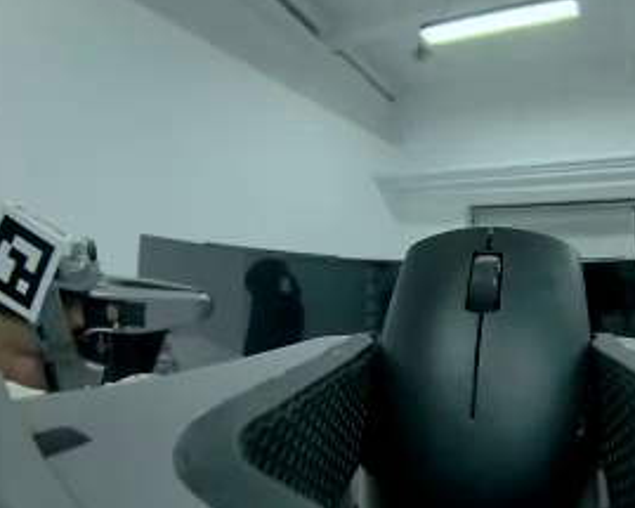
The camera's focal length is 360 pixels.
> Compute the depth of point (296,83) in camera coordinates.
Close to 119.0 inches.
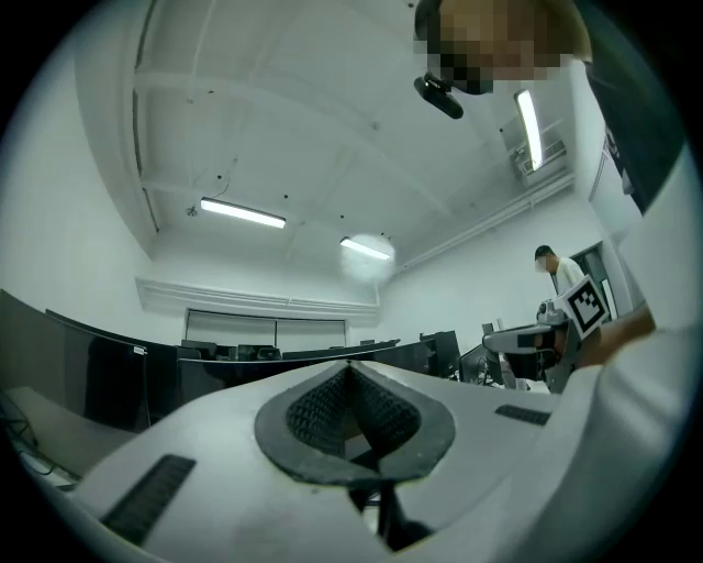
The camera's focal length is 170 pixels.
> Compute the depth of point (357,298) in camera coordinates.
Close to 172.9 inches.
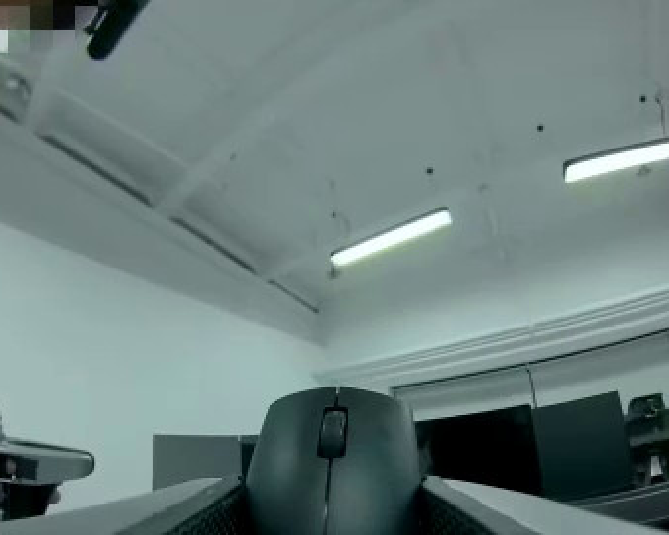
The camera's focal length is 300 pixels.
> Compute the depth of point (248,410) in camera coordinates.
Close to 108.3 inches.
